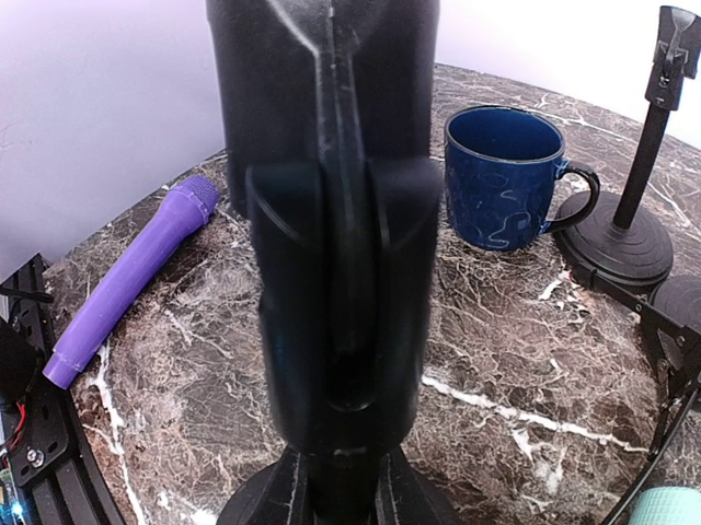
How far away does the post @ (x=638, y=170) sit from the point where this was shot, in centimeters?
Its depth is about 20.4 cm.
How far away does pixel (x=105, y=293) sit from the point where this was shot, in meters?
Depth: 0.266 m.
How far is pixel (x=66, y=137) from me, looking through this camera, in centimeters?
The depth is 35.3 cm.
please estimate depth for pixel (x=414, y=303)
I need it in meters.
That's 0.051 m.
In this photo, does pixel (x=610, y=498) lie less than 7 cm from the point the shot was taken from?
No.
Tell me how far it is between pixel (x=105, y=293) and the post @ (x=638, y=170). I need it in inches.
About 16.5 in.
